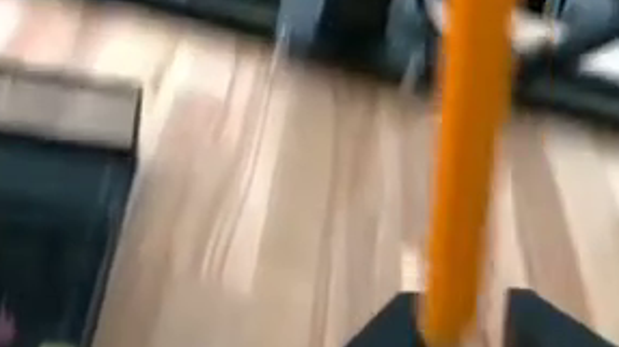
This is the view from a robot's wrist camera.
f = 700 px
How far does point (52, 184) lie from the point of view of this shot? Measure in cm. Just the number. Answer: 42.6
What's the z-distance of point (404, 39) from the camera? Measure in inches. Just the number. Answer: 23.7
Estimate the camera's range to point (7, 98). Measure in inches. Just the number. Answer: 17.0
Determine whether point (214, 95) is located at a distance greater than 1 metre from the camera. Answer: No.
